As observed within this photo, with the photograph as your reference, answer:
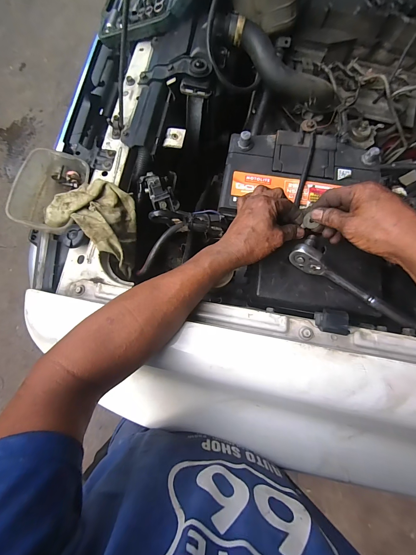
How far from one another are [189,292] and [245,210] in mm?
138

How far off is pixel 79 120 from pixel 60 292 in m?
0.40

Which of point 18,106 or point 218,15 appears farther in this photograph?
point 18,106

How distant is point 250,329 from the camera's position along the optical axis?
13.91 inches

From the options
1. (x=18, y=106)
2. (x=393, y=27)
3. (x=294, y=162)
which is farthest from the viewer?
(x=18, y=106)

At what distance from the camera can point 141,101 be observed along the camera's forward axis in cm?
48.8

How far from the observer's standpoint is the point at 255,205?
1.151 ft

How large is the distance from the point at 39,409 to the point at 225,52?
0.61 m

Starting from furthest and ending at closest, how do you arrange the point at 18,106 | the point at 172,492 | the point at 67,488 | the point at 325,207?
the point at 18,106, the point at 325,207, the point at 172,492, the point at 67,488

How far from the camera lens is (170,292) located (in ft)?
0.98

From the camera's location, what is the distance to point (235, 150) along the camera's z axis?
1.483 feet

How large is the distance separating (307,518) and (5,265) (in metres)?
1.66

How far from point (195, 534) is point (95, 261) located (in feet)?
1.13

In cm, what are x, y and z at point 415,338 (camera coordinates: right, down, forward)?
(24.4, 7.2, 32.8)

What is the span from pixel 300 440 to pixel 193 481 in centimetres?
17.0

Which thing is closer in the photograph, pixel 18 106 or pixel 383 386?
pixel 383 386

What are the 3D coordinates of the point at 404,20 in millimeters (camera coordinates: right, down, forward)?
(398, -524, 543)

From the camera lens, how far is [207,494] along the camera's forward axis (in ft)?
0.80

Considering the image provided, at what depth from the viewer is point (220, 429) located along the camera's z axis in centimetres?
37.8

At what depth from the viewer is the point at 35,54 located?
1.65m

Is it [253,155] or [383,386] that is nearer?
[383,386]

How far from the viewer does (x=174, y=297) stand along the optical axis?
0.990 feet

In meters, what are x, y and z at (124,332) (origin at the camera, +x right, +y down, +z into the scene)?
(-0.086, 0.055, 0.268)
